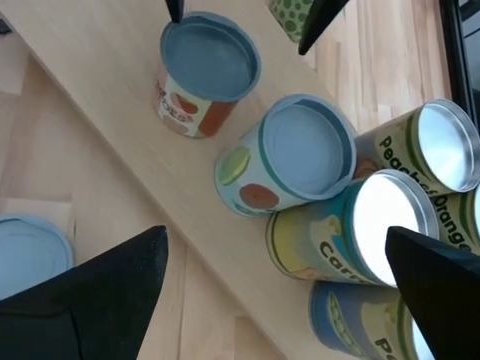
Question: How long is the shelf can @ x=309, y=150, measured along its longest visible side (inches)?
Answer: Around 4.0 in long.

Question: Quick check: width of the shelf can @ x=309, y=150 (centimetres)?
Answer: The shelf can @ x=309, y=150: about 5.8 cm.

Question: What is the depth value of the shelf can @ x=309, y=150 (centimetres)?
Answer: I'd estimate 19.9 cm.

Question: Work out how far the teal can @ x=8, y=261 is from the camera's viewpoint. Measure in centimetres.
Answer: I'd say 19.8 cm.

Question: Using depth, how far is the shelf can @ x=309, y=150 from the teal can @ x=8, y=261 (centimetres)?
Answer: Around 19.9 cm, point to point.

